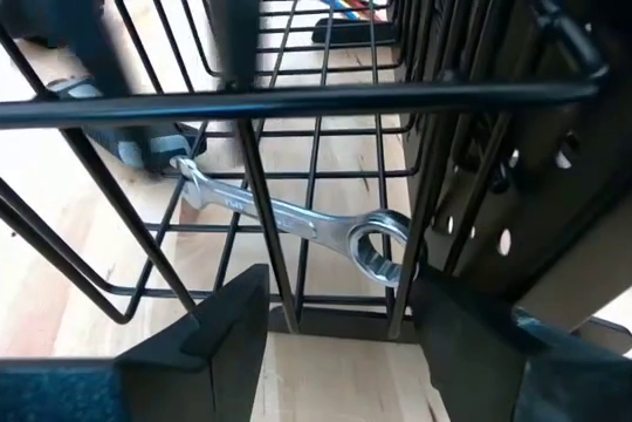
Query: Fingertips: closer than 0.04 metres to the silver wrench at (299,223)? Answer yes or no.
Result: Yes.
